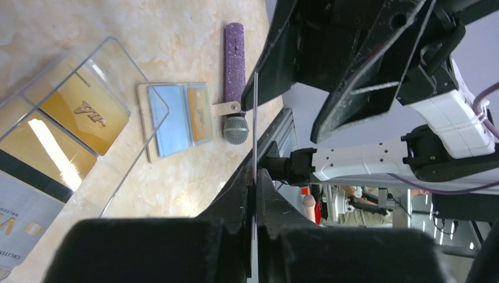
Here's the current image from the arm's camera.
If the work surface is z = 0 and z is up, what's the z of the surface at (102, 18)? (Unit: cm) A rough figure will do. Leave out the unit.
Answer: 0
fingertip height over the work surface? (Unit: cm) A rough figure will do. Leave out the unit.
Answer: 21
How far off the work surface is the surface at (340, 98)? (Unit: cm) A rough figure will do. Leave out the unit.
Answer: 25
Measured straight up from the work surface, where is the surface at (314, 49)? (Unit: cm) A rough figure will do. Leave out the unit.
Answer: 23
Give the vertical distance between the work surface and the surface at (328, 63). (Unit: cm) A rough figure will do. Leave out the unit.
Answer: 24
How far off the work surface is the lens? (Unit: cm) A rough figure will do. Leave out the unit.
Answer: 27
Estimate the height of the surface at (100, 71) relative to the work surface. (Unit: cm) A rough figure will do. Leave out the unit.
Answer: 0
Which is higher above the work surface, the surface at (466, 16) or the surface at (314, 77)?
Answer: surface at (466, 16)
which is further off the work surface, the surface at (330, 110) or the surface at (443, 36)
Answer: surface at (443, 36)
